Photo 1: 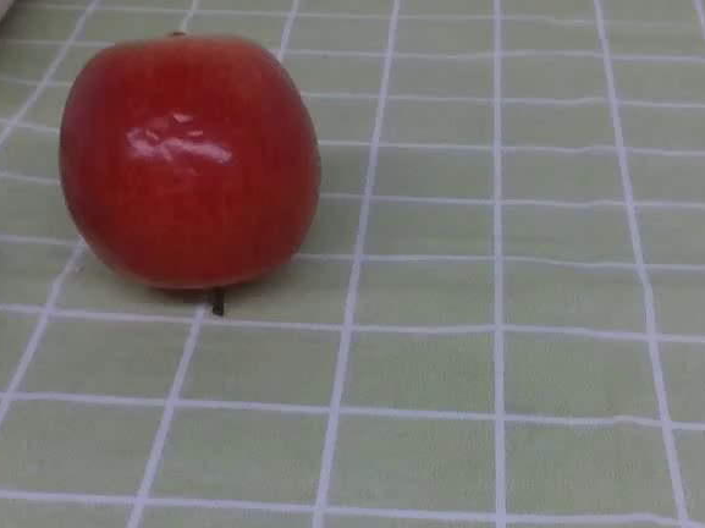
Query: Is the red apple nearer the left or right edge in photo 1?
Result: left
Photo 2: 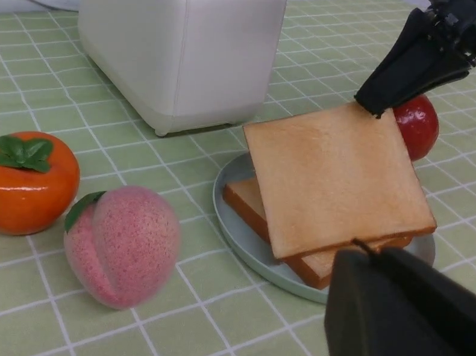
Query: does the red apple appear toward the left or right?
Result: right
